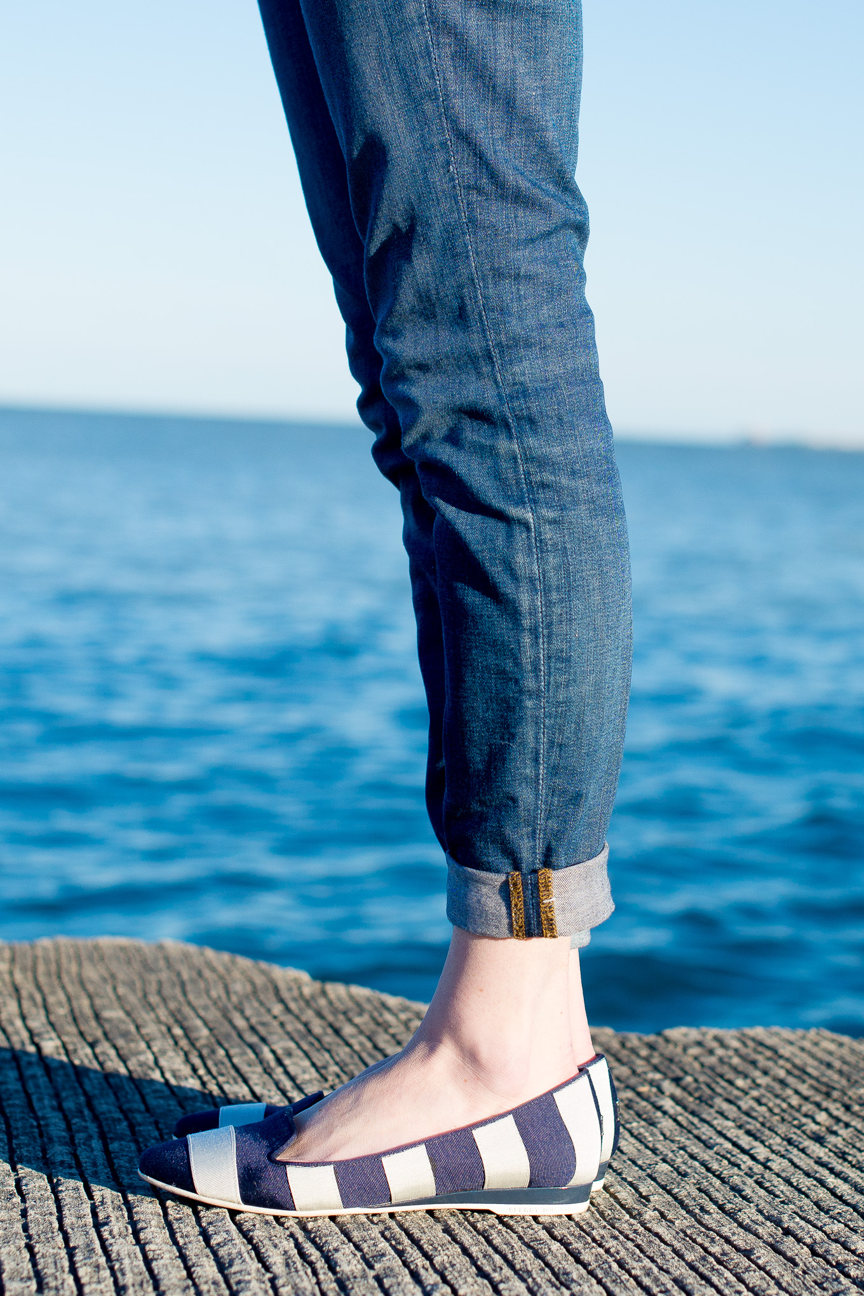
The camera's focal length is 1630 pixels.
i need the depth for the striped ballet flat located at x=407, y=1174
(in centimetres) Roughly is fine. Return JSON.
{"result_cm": 92}
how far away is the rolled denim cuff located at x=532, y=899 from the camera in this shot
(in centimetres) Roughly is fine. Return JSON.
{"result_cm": 88}
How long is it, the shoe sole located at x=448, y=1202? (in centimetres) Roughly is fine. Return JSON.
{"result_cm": 25}
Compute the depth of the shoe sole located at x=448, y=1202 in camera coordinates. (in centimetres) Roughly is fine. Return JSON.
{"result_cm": 93}
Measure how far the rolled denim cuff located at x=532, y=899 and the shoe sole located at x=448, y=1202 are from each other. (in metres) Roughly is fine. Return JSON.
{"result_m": 0.19}
